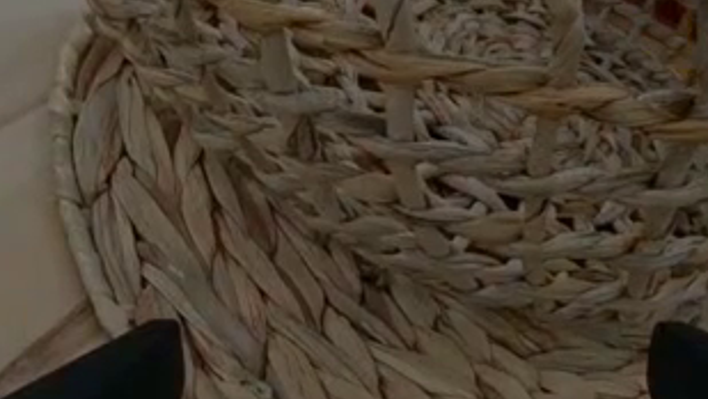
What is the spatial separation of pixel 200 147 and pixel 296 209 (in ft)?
0.149

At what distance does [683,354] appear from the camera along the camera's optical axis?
9.6 cm

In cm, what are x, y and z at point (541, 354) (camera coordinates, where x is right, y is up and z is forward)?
(6.0, -5.0, 23.6)

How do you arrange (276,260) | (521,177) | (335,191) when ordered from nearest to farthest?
(521,177)
(335,191)
(276,260)

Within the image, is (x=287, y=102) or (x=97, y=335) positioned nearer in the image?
(x=287, y=102)

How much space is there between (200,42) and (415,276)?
88 millimetres

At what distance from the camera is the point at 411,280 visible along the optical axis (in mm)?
236

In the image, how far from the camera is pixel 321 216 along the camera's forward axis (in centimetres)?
20.4

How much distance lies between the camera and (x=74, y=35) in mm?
259

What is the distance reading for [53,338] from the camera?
7.46 inches

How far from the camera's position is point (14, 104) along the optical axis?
23.6 centimetres

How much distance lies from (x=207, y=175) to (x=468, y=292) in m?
0.089

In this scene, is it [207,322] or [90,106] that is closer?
[207,322]

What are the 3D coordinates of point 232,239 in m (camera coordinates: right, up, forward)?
(-0.036, -0.012, 0.223)

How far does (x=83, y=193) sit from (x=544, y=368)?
150 millimetres

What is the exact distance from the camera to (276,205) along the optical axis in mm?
234

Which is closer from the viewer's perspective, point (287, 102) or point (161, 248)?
point (287, 102)

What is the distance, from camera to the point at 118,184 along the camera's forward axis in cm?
22.2

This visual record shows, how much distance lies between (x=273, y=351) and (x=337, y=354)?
0.019 m

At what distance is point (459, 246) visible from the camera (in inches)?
7.55

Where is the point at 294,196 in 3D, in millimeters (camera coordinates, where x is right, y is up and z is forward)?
(-16, 1, 203)

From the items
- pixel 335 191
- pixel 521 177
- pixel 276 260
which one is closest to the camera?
pixel 521 177

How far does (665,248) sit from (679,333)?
0.076 meters
